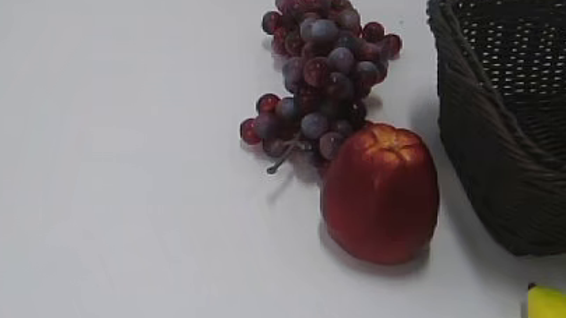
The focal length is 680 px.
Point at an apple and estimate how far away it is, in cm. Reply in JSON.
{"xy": [382, 191], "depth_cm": 40.2}
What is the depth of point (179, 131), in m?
0.50
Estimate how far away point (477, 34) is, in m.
0.49
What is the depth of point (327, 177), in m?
0.44
